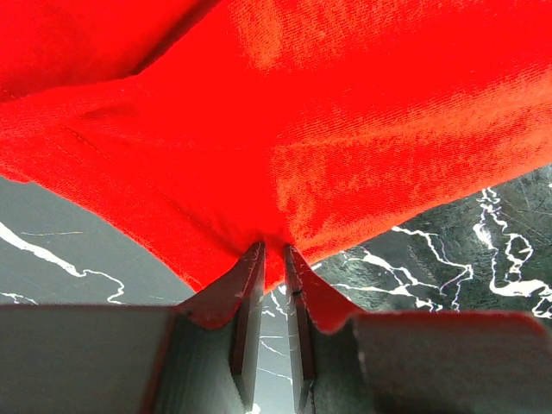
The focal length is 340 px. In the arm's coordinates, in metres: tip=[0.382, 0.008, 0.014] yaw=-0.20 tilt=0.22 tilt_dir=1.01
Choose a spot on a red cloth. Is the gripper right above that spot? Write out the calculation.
Red cloth: at (307, 124)
Spot straight below the gripper: (273, 253)
Error right in the image ≈ 0.012 m
Error up in the image ≈ 0.062 m
Image right, in the arm's axes = (cos(yaw), sin(yaw)) = (cos(-0.20), sin(-0.20)) = (0.980, -0.199)
Image up, in the arm's axes = (-sin(yaw), cos(yaw)) = (0.199, 0.980)
Move = error right * image right + error up * image up = 0.012 * (0.980, -0.199) + 0.062 * (0.199, 0.980) = (0.024, 0.058) m
Target = tip + move = (0.382, 0.008) + (0.024, 0.058) = (0.406, 0.066) m
Length of the move = sqrt(0.024^2 + 0.058^2) = 0.063 m
Lined up (within 0.02 m)? 0.063 >= 0.02, so no
